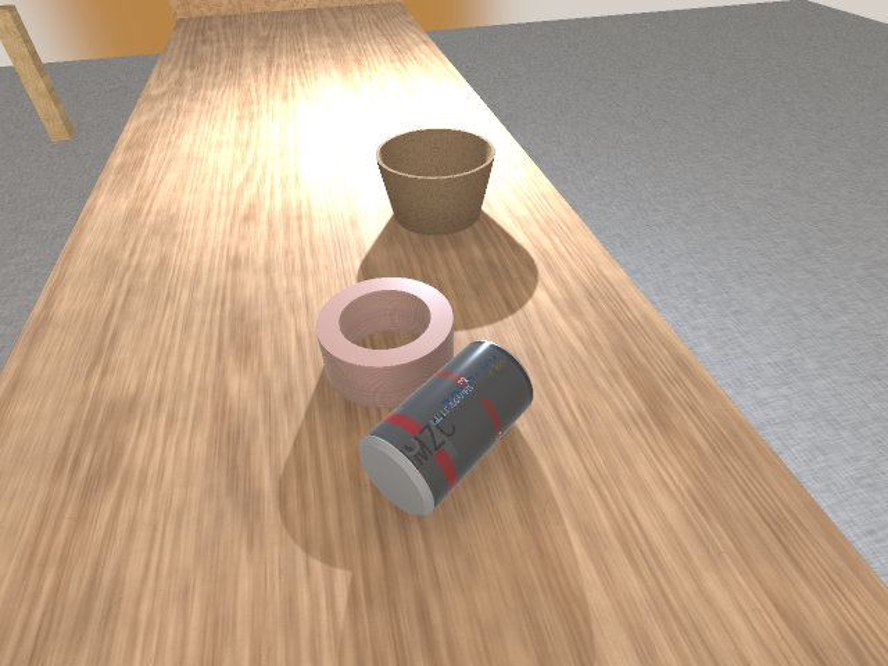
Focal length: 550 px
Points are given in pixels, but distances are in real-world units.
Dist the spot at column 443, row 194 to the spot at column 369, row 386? 25.5cm
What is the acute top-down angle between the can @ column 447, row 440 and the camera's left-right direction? 50 deg
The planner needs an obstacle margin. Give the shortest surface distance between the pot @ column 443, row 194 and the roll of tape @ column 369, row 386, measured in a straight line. 13.6cm
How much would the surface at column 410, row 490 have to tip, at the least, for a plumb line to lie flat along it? 1 deg
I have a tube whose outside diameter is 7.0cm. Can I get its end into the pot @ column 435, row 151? yep
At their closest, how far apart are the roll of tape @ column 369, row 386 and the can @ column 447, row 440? 1.4cm
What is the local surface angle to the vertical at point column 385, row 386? 0 deg
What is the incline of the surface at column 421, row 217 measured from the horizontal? 78 deg
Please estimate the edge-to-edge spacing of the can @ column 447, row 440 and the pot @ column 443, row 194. 22.4cm
